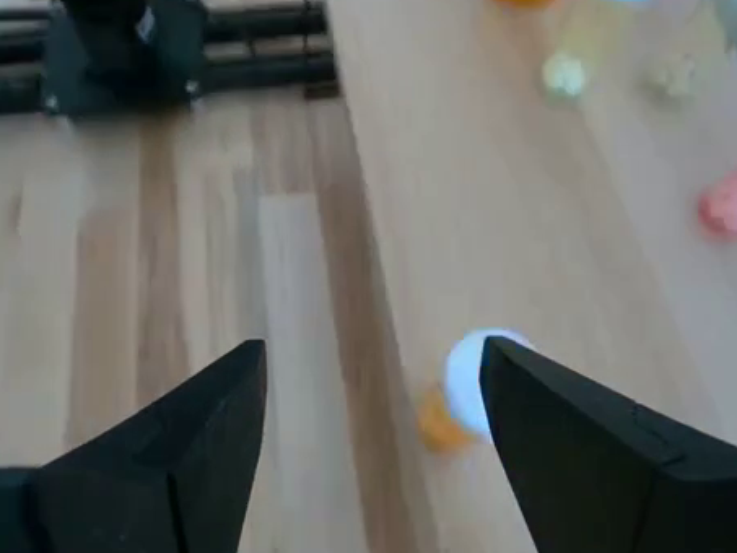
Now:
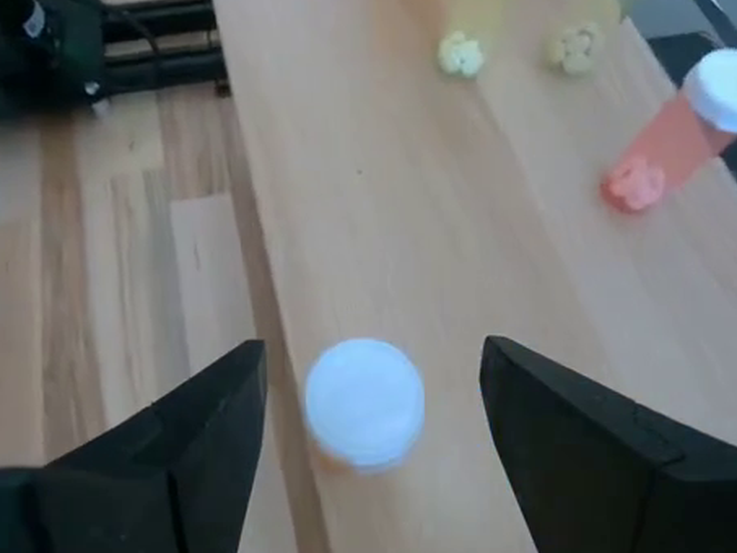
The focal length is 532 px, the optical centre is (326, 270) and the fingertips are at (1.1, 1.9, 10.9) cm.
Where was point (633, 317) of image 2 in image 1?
[725, 334]
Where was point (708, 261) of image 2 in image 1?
out of view
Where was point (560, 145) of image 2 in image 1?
[660, 166]
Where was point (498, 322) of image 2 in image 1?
[586, 331]
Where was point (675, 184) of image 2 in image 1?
out of view
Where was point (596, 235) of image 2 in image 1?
[692, 254]
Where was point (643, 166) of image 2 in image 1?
out of view
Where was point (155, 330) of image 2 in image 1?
[239, 315]
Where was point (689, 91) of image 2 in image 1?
out of view
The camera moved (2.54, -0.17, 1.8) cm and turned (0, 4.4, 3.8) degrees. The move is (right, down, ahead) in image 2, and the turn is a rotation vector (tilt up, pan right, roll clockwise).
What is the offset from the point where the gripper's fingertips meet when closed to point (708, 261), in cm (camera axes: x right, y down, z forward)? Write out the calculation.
Match in image 1: out of view, so can't triangulate
Depth ~ 20.2 cm
Right of the camera ~ 14.7 cm
Down from the camera ~ -0.4 cm
Offset = (right, down, depth) - fingertips = (14.7, -0.4, 20.2) - (1.1, 1.9, 10.9) = (13.6, -2.3, 9.3) cm
Would closing now pinch that exact spot? no
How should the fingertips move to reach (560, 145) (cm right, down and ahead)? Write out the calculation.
Match in image 1: (660, 166)
Lens distortion: small
Corrected for the turn = (660, 166) rotated by (0, -4.4, -3.8) degrees = (598, 151)
Parallax in x = 598 - 560 = 38 px
Pixels from centre = 598 - 326 = 272 px
Depth = (focal length * move right - pixels from centre * move ahead) / parallax = (532 * 2.54 - 272 * 1.8) / 38 = (1351.28 - 489.6) / 38 = 861.68 / 38 = 22.7 cm
Right of the camera = (x - centre x) * depth / focal length = (560 - 326) * 22.7 / 532 = 10.0 cm
Down from the camera = (y - centre y) * depth / focal length = (145 - 270) * 22.7 / 532 = -5.3 cm
Offset = (right, down, depth) - fingertips = (10.0, -5.3, 22.7) - (1.1, 1.9, 10.9) = (8.9, -7.2, 11.8) cm
Would closing now pinch that exact spot? no
